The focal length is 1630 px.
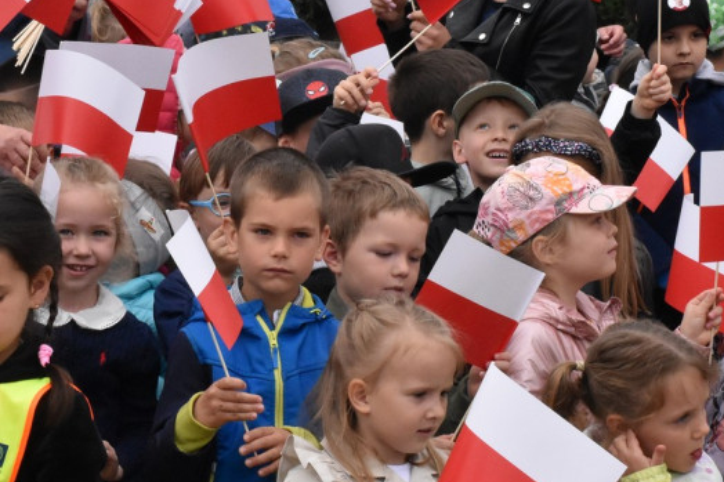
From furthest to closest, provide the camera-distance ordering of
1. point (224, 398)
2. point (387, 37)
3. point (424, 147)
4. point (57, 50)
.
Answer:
1. point (387, 37)
2. point (424, 147)
3. point (57, 50)
4. point (224, 398)

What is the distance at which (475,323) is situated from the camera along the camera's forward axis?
352cm

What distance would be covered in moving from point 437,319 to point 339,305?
0.64 meters

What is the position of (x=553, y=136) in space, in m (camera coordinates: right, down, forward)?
(0.48, -0.27, 4.16)

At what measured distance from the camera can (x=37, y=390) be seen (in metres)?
2.93

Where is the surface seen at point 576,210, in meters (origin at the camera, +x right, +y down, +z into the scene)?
(0.50, -0.07, 3.85)

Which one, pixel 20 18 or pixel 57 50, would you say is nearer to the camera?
pixel 57 50

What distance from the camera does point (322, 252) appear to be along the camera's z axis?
12.5 feet

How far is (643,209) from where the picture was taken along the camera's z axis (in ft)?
17.0

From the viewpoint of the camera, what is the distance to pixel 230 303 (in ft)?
11.2

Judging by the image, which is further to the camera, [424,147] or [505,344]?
[424,147]

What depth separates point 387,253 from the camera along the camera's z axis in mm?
3781

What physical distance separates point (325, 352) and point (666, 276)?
5.83 ft

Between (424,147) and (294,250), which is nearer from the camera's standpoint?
(294,250)

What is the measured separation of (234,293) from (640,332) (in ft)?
3.01

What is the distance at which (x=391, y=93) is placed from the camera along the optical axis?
185 inches

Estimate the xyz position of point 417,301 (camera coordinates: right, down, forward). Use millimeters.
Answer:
(120, 131, 3531)

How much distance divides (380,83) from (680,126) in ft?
3.26

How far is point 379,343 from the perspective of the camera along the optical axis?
3.22 m

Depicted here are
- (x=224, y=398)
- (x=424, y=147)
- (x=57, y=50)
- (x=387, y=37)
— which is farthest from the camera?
(x=387, y=37)

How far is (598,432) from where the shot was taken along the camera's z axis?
136 inches

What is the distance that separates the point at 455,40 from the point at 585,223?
1.51 m

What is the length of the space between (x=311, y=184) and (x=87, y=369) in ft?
2.25
